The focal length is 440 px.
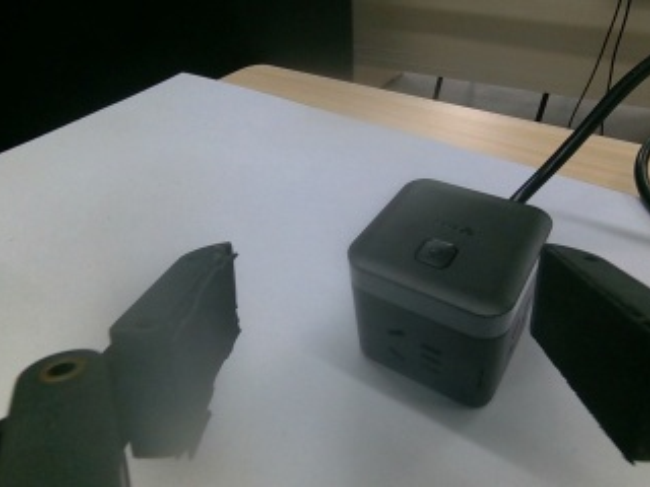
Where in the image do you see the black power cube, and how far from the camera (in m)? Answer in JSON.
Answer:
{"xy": [447, 283], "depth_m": 0.139}

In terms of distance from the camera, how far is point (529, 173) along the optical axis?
27.1 cm

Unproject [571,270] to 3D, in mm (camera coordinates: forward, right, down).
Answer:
(84, 48, 5)

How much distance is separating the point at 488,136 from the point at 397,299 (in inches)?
9.81

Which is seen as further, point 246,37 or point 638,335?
point 246,37

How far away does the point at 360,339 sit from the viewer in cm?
18.3

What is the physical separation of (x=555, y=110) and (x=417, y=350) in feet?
4.91

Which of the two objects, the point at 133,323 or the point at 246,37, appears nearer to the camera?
the point at 133,323

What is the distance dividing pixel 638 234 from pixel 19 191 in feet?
1.34

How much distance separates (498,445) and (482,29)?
1.38 m

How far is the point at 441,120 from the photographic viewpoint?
380 mm

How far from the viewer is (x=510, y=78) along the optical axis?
1.30 m

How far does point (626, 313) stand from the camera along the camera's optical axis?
7.0 centimetres

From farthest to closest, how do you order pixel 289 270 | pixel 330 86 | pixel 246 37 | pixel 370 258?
pixel 246 37
pixel 330 86
pixel 289 270
pixel 370 258

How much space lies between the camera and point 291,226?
0.26 meters

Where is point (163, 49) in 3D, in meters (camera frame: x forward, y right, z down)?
(0.781, -0.281, -0.340)

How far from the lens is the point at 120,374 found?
2.71 inches

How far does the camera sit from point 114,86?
73.9 centimetres
